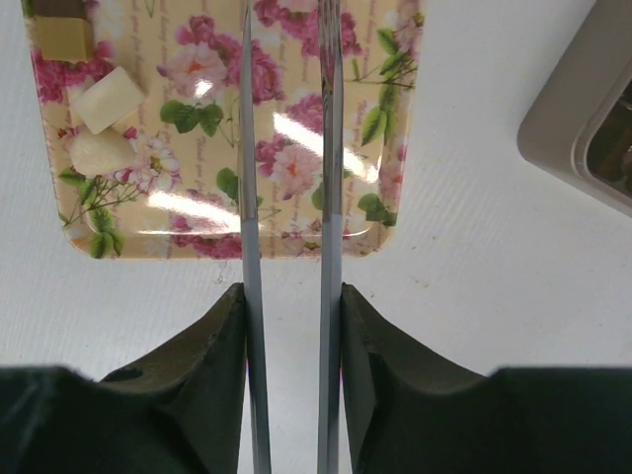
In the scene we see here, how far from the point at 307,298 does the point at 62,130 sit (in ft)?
0.636

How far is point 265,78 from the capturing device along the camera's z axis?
0.253 metres

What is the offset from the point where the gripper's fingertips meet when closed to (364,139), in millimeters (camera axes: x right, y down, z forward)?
(39, -82, 130)

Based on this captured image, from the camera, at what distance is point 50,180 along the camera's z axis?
0.258m

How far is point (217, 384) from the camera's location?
85 millimetres

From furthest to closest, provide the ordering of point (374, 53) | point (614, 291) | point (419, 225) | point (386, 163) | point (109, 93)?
point (614, 291) → point (419, 225) → point (386, 163) → point (374, 53) → point (109, 93)

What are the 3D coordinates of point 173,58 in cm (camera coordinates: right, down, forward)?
(-8.2, -10.2, 24.0)

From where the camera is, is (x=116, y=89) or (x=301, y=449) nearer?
(x=116, y=89)

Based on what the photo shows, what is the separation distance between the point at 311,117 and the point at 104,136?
12.3 cm

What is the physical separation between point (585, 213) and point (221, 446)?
0.337 m

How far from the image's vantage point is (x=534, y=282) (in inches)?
13.72

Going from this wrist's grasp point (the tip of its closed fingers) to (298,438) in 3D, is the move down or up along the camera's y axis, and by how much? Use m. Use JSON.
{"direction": "down", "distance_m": 0.157}

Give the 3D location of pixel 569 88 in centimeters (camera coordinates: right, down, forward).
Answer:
(15.5, -9.1, 26.7)

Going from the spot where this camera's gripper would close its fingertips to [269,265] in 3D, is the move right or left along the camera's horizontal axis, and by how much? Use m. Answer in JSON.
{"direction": "left", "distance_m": 0.026}

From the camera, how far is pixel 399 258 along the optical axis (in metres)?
0.319

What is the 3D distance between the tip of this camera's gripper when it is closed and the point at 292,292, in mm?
168

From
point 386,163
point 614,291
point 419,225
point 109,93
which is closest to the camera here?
point 109,93

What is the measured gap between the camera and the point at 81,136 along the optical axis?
9.32 inches

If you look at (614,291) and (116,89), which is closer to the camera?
(116,89)

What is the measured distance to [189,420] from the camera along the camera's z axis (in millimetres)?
63

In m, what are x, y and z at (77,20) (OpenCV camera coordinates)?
(-0.122, -0.111, 0.213)

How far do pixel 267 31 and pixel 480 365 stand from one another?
1.026ft

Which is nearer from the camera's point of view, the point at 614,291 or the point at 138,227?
the point at 138,227

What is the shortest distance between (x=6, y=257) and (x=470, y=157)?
0.319 meters

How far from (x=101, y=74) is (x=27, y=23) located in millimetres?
40

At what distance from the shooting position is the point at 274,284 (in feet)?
1.019

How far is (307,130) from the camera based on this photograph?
0.269m
